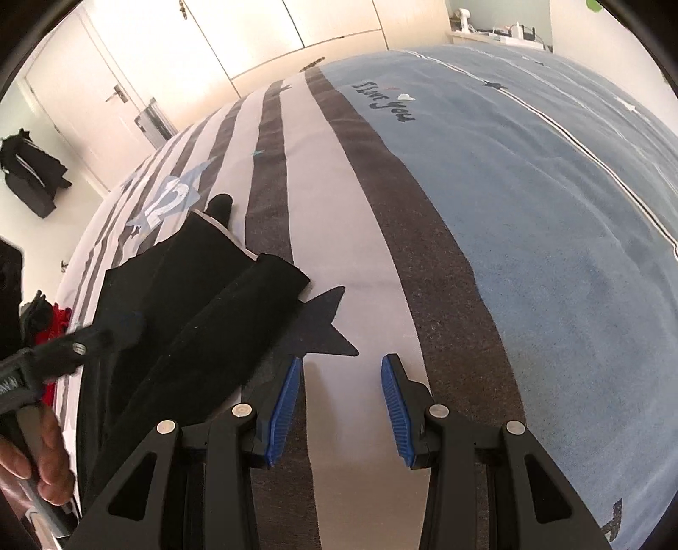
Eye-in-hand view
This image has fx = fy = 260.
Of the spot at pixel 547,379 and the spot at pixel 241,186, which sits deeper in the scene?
the spot at pixel 241,186
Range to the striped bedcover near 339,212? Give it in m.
0.195 m
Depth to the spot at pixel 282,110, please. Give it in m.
0.370 m
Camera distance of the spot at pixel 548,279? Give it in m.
0.123 m
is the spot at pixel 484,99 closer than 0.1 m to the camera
no
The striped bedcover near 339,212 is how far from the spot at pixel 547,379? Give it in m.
0.180 m
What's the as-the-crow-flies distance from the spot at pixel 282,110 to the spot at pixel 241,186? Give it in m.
0.228 m
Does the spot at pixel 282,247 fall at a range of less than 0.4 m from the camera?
yes
